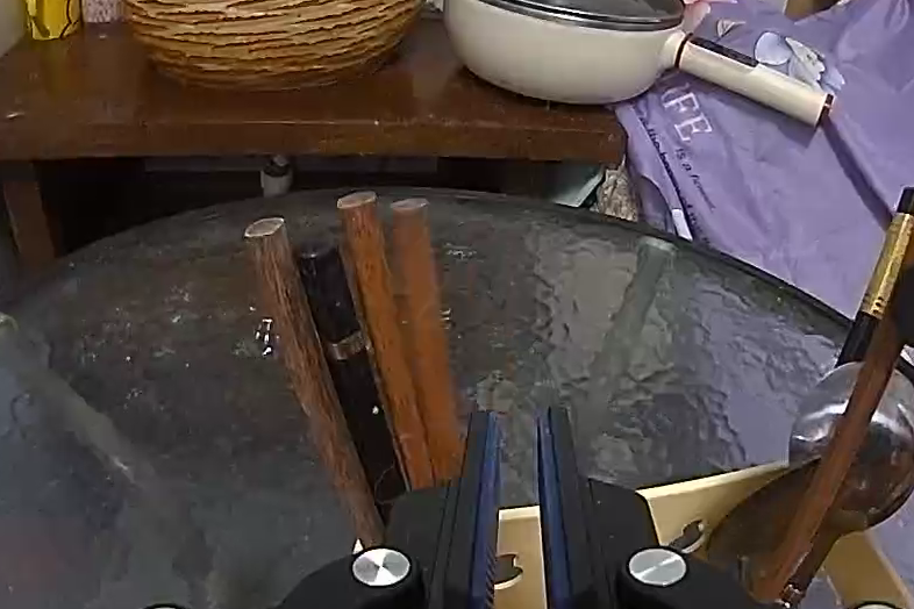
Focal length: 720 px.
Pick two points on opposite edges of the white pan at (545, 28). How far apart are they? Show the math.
Real span: about 36.6 cm
Opposite edges: (445, 9), (771, 68)
Span in the image = sqrt((771 - 445)^2 + (68 - 9)^2) = 331 px
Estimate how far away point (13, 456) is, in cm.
31.2
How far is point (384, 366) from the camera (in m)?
0.139
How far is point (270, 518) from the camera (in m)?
0.325
